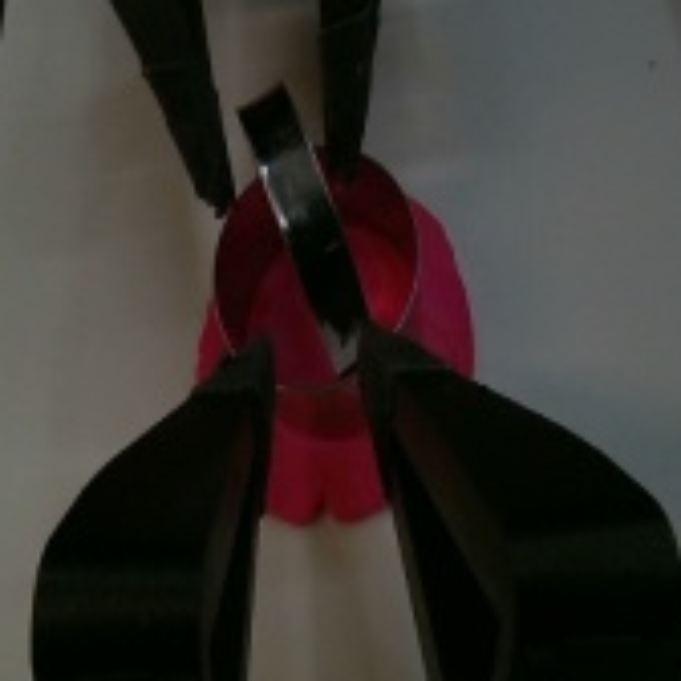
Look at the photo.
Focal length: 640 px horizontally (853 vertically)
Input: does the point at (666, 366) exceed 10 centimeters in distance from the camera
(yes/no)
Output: Yes
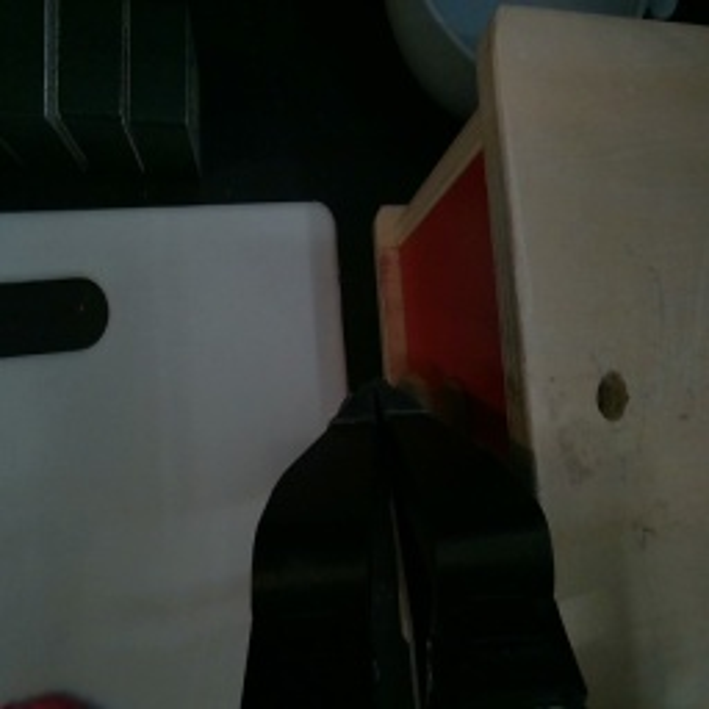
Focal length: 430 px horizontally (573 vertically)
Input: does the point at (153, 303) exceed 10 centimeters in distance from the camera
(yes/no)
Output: Yes
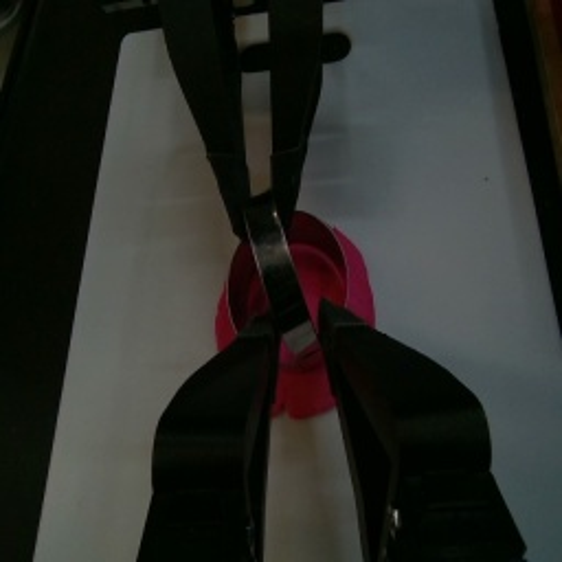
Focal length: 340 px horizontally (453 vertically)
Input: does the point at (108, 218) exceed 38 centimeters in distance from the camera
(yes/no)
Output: No
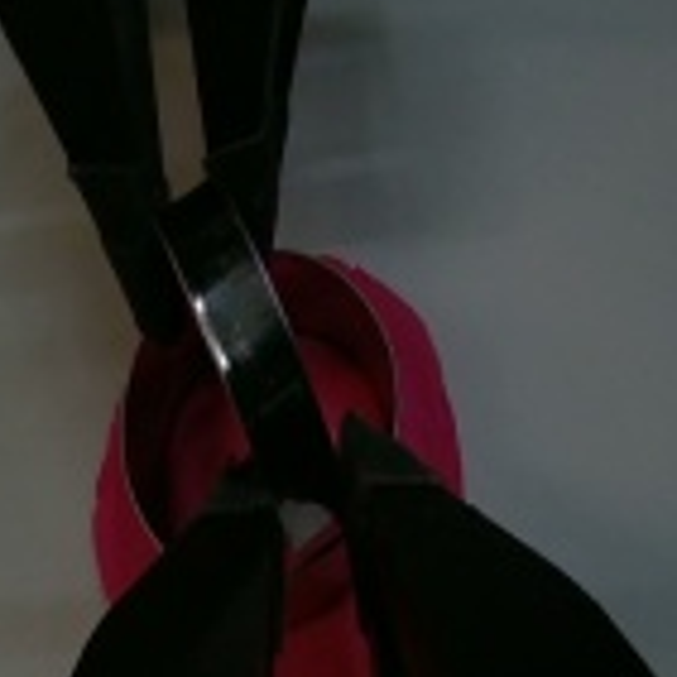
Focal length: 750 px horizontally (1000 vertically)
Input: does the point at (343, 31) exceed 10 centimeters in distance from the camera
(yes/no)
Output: Yes
